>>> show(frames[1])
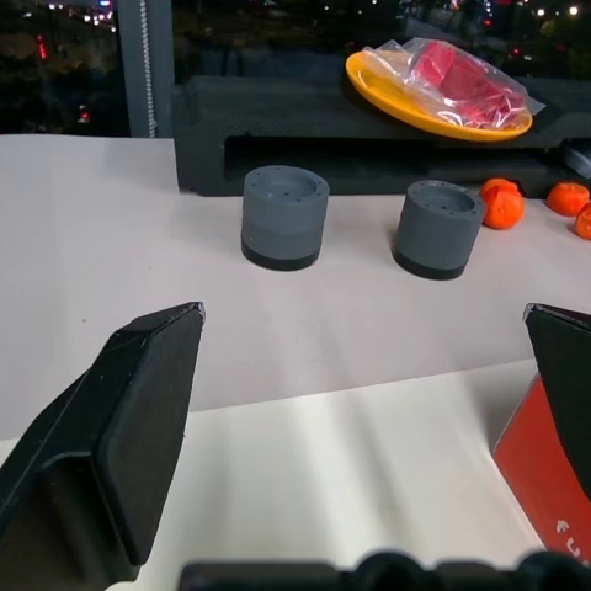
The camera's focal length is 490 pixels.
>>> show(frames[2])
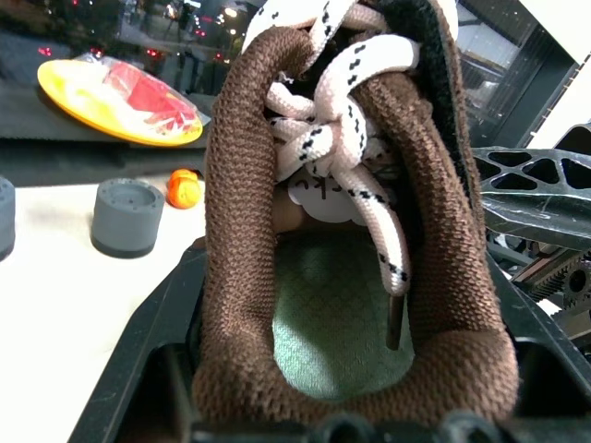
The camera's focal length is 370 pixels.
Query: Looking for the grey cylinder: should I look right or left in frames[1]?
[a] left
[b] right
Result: [b] right
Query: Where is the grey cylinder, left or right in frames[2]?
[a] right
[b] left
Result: [b] left
